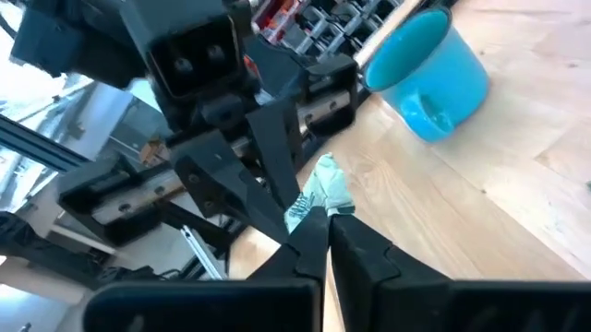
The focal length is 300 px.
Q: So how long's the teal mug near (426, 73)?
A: Maybe 13 cm.
